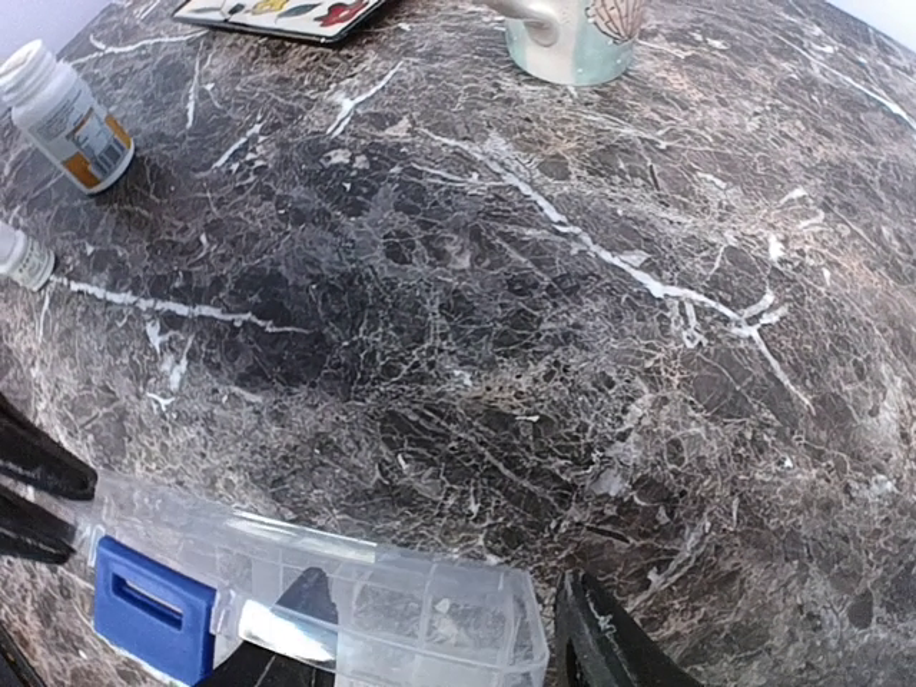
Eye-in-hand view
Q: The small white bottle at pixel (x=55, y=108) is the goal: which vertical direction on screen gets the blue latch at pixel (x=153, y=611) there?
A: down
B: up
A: B: up
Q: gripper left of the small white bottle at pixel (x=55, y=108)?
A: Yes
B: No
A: B: No
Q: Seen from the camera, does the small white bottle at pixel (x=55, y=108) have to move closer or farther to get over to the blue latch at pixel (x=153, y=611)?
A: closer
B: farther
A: A: closer
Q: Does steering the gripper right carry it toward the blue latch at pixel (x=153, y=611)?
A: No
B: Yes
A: A: No
